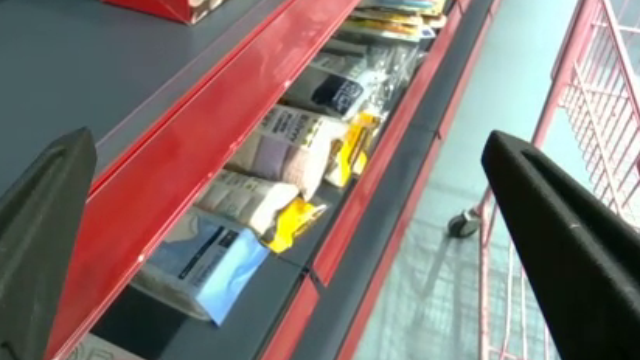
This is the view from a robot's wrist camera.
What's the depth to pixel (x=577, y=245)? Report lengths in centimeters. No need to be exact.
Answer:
Its depth is about 10 centimeters.
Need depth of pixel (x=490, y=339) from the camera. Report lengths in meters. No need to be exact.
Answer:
It's 1.18 meters away.
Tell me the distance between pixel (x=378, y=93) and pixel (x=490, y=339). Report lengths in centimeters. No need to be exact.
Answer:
Just about 65 centimeters.
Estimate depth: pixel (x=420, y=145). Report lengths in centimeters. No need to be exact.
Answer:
I'd estimate 145 centimeters.
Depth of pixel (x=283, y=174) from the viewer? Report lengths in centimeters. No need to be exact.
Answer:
About 74 centimeters from the camera.
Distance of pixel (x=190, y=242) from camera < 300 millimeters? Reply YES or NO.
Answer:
NO.
